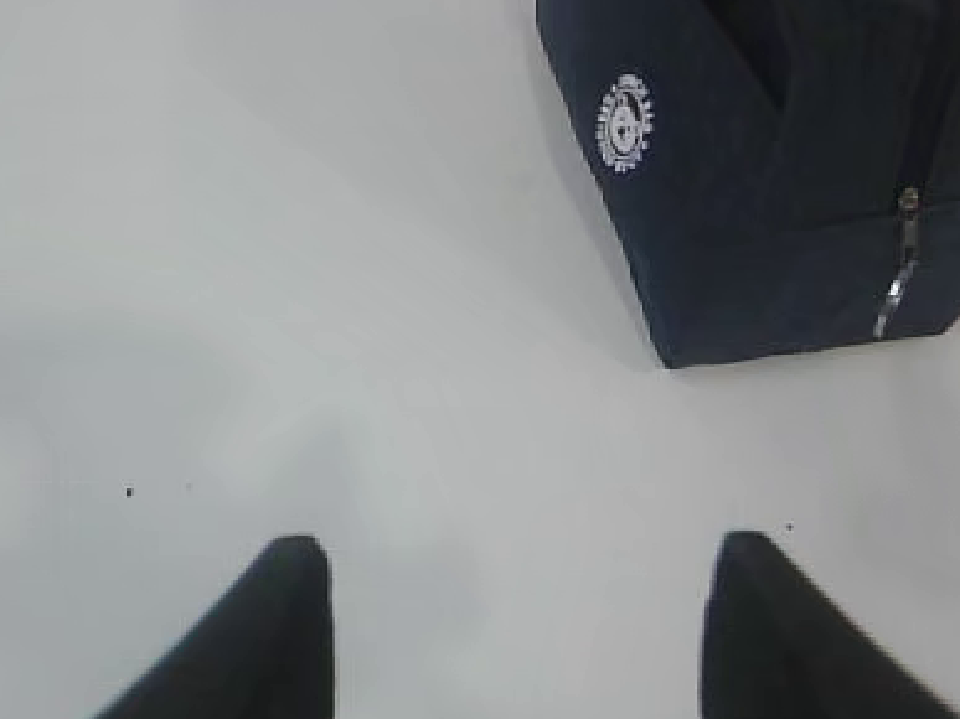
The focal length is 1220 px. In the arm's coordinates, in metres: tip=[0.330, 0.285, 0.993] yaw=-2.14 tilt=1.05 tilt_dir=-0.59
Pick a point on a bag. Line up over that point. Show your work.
Bag: at (817, 68)
Where the gripper would land: below the image
Error right in the image ≈ 0.084 m
Error up in the image ≈ 0.200 m
Image right, in the arm's axes = (cos(yaw), sin(yaw)) = (cos(-2.14), sin(-2.14)) = (-0.539, -0.842)
Image up, in the arm's axes = (-sin(yaw), cos(yaw)) = (0.842, -0.539)
Move = error right × image right + error up × image up = 0.084 × (-0.539, -0.842) + 0.200 × (0.842, -0.539) = (0.123, -0.179) m
New position = tip + move = (0.330, 0.285) + (0.123, -0.179) = (0.453, 0.106) m
Length of the move = √(0.123² + (-0.179)²) = 0.217 m
Lined up to begin with (within 0.02 m)? 0.217 ≥ 0.02, so no
